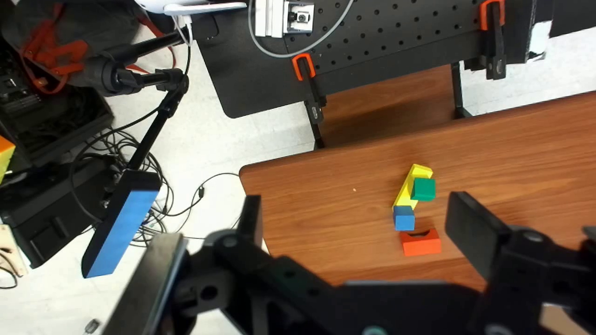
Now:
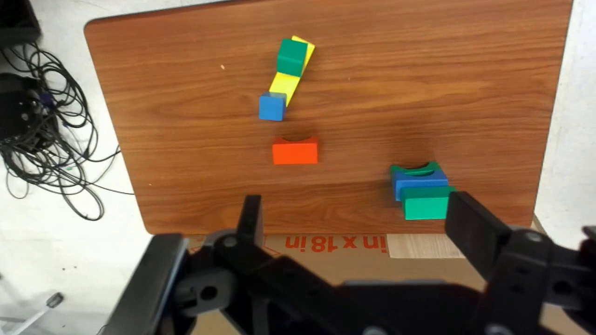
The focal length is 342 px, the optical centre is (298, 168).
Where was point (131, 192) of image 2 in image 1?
hidden
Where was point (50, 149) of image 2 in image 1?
hidden
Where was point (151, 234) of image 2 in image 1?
hidden
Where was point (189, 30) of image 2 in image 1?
[327, 168]
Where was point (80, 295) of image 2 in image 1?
out of view
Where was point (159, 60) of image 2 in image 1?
[302, 190]
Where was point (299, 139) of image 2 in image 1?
[420, 232]
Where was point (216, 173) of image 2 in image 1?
[350, 261]
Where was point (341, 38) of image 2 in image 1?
[451, 161]
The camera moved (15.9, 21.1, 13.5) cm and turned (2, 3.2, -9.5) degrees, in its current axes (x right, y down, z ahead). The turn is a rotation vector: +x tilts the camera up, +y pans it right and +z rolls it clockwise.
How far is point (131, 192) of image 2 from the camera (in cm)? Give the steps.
In image 1: hidden, so can't triangulate
Depth ≈ 60.8 cm
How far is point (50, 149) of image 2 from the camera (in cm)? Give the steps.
In image 1: hidden, so can't triangulate
Depth ≈ 58.5 cm
